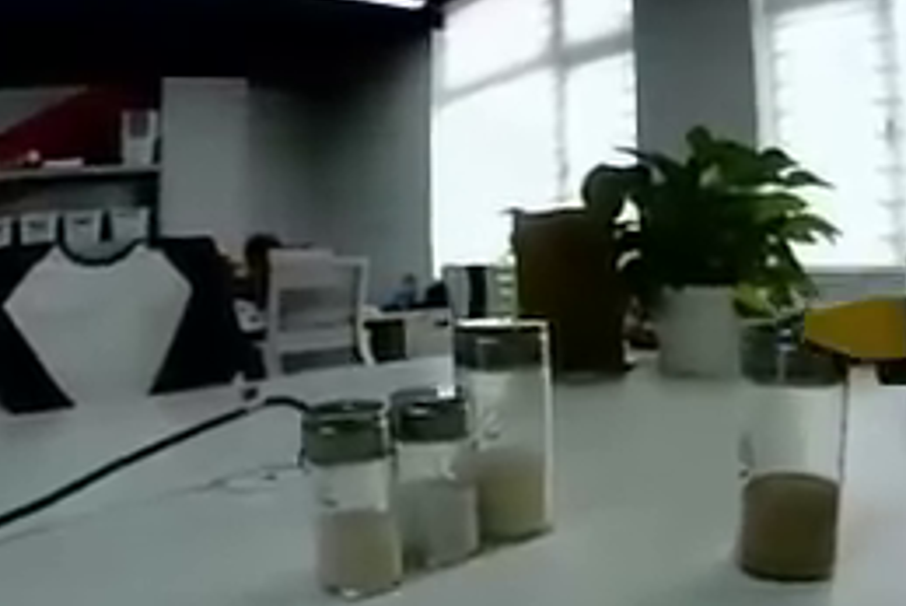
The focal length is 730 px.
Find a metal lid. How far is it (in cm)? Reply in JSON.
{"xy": [341, 432], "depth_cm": 33.0}
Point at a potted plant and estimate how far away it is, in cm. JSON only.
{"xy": [715, 218], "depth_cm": 101.0}
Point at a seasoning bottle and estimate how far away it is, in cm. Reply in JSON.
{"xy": [792, 380], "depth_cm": 33.0}
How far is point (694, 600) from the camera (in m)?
0.330
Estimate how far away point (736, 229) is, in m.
1.005
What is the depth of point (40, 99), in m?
4.003
